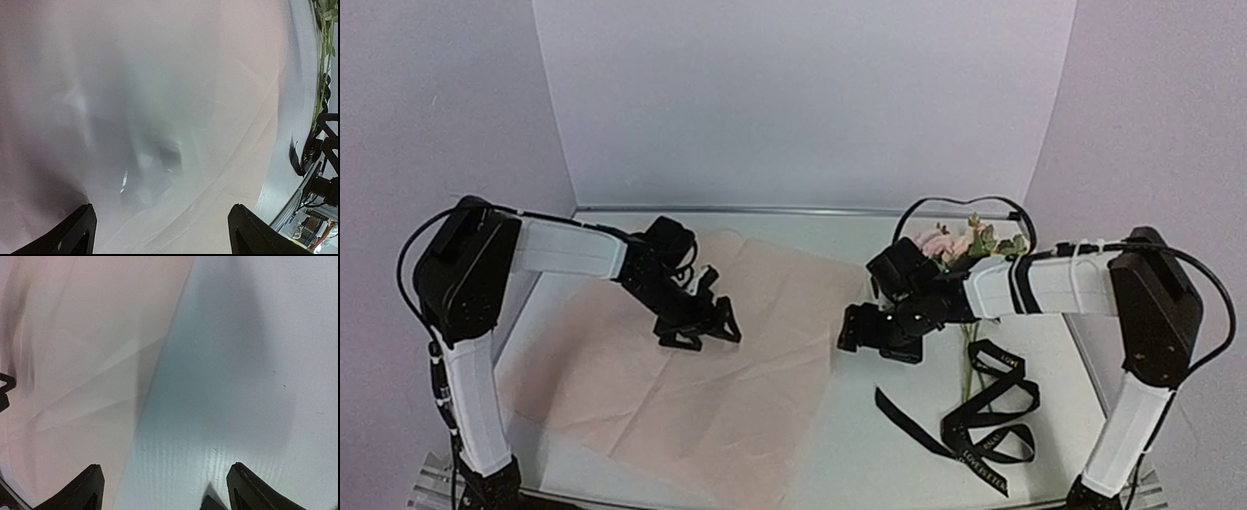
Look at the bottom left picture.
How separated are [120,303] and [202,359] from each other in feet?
0.294

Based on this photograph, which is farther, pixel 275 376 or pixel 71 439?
pixel 71 439

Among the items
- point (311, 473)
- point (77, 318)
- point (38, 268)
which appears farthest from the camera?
point (38, 268)

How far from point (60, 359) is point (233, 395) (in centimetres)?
18.2

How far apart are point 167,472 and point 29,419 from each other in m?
0.218

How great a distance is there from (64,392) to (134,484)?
125mm

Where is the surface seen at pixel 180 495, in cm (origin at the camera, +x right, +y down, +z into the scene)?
(1.4, 10.4, 14.6)

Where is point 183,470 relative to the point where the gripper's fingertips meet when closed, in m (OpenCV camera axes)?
(0.013, 0.024, 0.050)

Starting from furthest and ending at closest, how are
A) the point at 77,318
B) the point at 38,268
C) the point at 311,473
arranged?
the point at 38,268, the point at 77,318, the point at 311,473

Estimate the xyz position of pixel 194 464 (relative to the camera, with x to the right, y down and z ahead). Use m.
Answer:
(0.024, 0.068, 0.140)

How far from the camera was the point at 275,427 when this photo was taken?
117mm

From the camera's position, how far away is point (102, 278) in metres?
0.157

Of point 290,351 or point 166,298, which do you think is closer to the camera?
point 290,351

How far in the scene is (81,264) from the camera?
0.167 metres

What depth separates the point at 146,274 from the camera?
0.466ft

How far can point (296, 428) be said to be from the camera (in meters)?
0.112

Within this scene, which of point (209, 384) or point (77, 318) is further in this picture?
point (77, 318)

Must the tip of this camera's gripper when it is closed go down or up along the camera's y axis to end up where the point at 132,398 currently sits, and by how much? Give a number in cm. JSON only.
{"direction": "up", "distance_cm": 3.8}

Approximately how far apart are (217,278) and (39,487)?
39.5 cm

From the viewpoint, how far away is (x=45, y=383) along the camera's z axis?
19.5 centimetres

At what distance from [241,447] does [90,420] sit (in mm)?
143

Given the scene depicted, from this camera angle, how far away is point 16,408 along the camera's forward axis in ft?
0.760

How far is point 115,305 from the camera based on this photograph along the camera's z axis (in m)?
0.154

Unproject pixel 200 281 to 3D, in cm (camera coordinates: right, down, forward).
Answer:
(2.8, -8.1, 12.8)

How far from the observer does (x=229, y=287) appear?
0.121m

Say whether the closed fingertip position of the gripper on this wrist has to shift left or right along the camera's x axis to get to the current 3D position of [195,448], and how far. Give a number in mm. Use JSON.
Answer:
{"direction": "right", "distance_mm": 22}

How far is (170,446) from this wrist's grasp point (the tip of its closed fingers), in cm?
5.2
